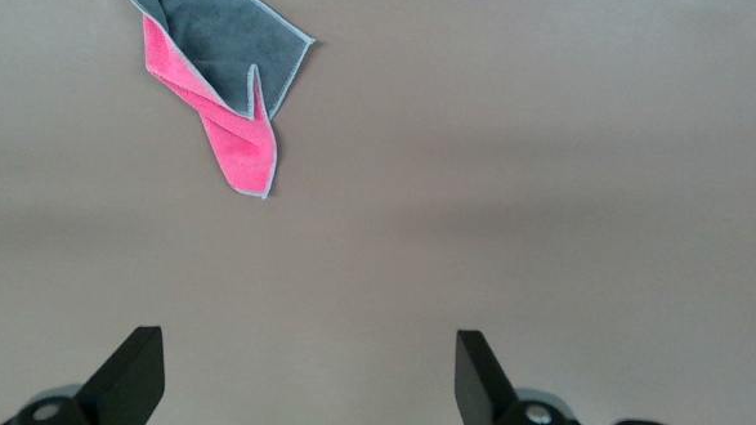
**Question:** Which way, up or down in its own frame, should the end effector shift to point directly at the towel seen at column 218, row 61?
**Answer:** up

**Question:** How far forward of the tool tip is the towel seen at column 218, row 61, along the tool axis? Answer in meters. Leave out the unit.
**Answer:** 0.396

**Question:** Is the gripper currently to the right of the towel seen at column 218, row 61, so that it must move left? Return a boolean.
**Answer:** true

